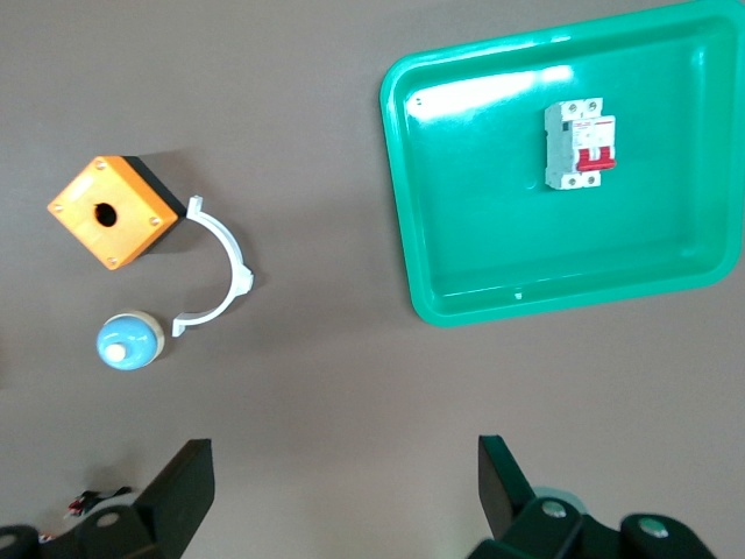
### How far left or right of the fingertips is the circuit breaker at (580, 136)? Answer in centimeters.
18.7 centimeters right

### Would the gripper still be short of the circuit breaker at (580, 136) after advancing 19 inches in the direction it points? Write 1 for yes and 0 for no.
0

